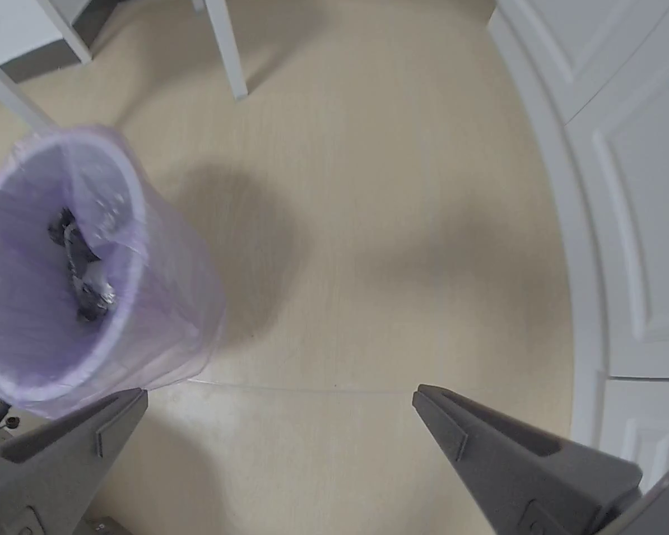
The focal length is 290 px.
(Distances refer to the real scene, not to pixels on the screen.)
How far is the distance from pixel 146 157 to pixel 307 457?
0.55 metres

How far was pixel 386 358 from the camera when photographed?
399mm

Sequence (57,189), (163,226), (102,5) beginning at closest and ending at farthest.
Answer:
(163,226)
(57,189)
(102,5)

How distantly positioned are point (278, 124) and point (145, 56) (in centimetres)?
40.7

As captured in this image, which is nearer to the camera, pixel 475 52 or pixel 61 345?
pixel 61 345

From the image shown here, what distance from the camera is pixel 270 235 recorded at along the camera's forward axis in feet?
1.37

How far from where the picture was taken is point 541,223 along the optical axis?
1.536 feet

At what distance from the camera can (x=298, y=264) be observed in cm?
41.3

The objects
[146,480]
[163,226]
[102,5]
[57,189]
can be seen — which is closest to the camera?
[163,226]

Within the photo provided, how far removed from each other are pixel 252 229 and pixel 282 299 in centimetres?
11.4

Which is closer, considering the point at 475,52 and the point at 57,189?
the point at 57,189

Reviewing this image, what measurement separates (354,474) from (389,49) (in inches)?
29.95

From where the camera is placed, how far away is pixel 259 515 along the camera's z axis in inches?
13.10

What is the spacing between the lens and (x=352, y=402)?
382mm

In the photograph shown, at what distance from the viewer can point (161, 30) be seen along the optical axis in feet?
1.63

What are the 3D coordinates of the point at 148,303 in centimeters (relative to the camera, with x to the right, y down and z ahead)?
(-12.0, 2.6, 16.4)

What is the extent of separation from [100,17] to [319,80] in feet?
2.33

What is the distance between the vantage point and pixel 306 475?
354 millimetres

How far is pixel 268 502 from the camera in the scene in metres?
0.34

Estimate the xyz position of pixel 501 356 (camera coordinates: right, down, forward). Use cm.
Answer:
(25.6, 13.5, 41.5)

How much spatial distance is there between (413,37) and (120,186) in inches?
26.51

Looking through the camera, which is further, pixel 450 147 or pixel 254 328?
pixel 450 147

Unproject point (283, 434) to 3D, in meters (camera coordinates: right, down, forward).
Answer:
(-0.062, 0.228, 0.363)
